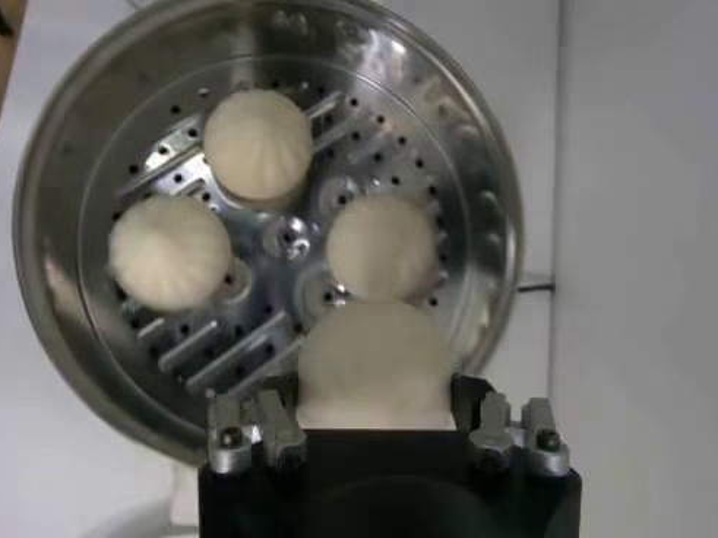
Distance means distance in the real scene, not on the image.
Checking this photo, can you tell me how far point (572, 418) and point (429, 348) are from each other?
32.3 cm

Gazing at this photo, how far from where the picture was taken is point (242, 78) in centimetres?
36.2

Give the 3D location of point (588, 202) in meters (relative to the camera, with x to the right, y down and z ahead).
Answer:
(0.240, -0.070, 0.503)

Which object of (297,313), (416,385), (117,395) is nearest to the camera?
(416,385)

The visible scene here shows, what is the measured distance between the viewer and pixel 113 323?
31.9cm

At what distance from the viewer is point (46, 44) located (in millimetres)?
489

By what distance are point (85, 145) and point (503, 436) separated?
0.304 metres

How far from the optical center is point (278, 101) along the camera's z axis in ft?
1.059

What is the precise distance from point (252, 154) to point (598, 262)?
1.154 feet

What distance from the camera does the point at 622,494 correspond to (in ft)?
1.284

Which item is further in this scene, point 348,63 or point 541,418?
point 348,63

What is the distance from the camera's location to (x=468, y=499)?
13.3cm

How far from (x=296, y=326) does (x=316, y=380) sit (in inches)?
5.10

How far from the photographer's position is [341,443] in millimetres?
156

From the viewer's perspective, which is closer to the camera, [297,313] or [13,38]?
[297,313]

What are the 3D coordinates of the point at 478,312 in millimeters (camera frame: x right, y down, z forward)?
(77, 28, 311)

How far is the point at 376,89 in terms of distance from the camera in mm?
373
